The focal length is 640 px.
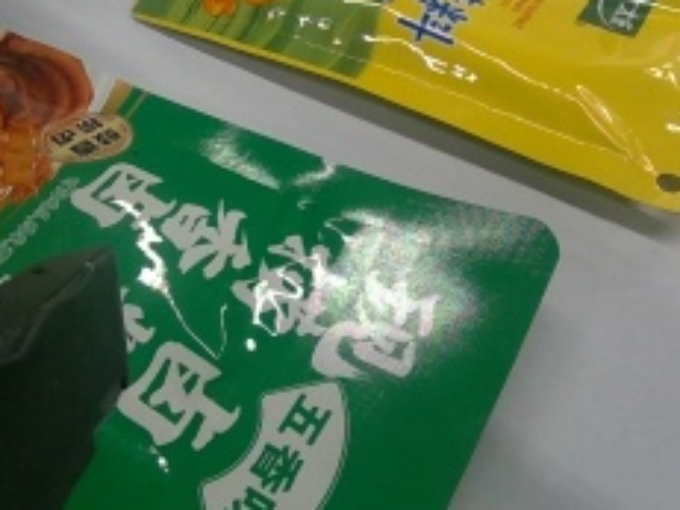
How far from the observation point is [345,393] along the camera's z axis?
13.9cm

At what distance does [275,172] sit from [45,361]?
4.32 inches

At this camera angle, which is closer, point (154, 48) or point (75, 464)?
point (75, 464)

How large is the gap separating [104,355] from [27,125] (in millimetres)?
131

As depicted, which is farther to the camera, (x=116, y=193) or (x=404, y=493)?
(x=116, y=193)

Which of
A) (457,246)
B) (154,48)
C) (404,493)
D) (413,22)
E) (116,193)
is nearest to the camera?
(404,493)

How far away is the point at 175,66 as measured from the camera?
219mm

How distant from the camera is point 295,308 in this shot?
152 mm

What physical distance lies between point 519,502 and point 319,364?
0.051 meters

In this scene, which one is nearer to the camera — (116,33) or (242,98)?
(242,98)

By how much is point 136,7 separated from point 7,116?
0.070m

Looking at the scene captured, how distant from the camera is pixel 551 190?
6.96 inches

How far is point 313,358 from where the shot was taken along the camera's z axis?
0.473ft

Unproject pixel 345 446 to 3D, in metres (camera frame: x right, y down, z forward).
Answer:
(0.001, 0.039, 0.132)

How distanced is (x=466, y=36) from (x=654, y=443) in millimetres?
124

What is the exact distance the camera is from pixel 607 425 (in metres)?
0.141

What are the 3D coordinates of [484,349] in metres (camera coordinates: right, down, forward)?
(0.031, 0.020, 0.137)

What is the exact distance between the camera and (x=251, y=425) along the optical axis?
5.42 inches

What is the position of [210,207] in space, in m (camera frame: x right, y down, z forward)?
(-0.034, -0.012, 0.170)

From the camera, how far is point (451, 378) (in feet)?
0.443

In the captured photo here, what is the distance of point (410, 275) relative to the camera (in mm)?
151

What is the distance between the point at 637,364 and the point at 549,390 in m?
0.022

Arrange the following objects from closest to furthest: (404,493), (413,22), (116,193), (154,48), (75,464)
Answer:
(75,464)
(404,493)
(116,193)
(413,22)
(154,48)
